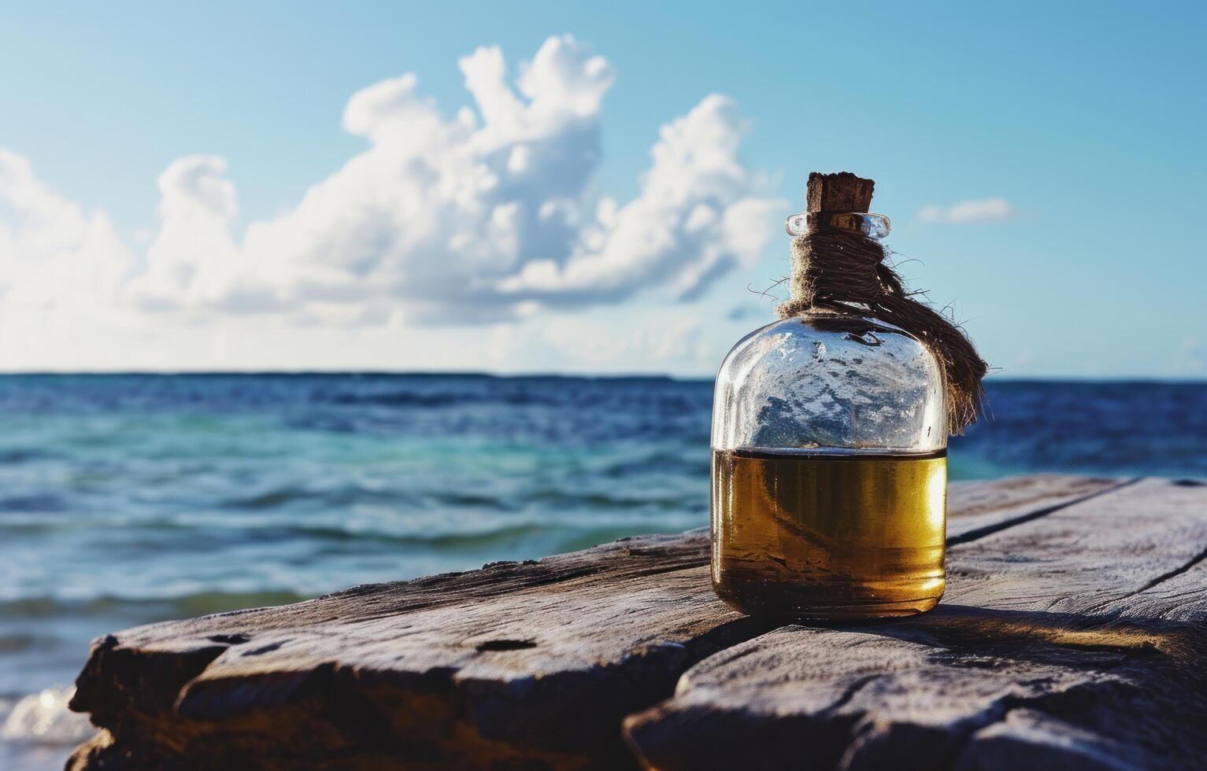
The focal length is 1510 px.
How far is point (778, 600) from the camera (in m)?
0.510
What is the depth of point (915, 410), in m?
0.544
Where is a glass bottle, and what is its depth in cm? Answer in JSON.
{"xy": [828, 468], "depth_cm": 50.7}
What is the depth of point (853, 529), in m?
0.507
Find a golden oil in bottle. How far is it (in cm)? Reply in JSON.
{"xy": [828, 533], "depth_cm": 50.7}
